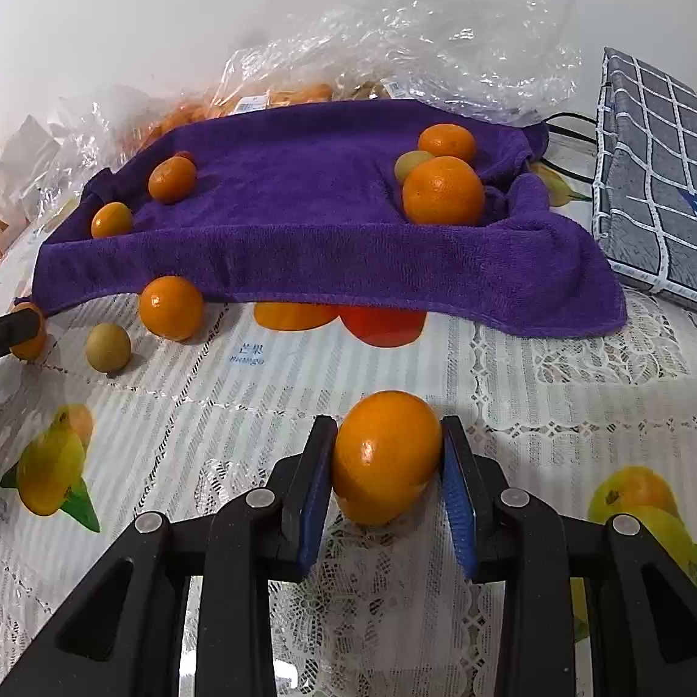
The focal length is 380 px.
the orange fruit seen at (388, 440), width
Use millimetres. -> 30 mm
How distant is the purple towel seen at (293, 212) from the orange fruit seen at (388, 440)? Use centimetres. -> 17.1 cm
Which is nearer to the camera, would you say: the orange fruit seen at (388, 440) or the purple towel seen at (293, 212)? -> the orange fruit
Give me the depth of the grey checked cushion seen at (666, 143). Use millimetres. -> 215 mm
